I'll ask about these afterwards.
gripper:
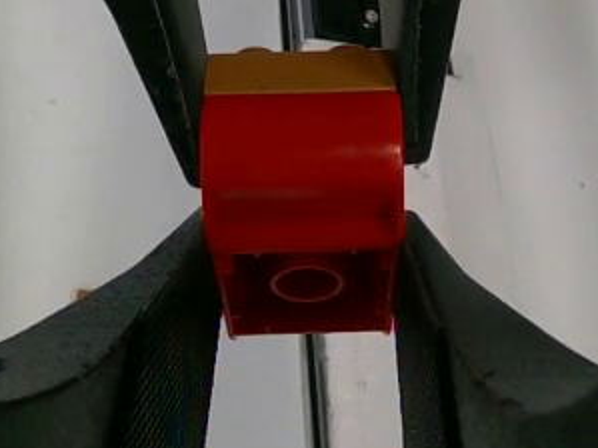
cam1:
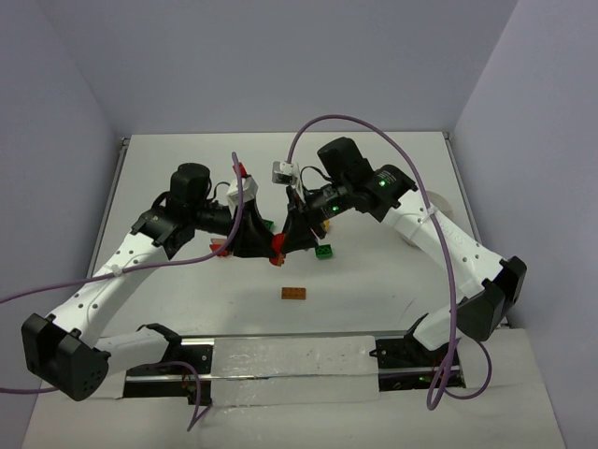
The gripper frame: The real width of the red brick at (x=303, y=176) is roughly 3.1 cm.
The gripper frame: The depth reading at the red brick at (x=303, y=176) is 12.0 cm.
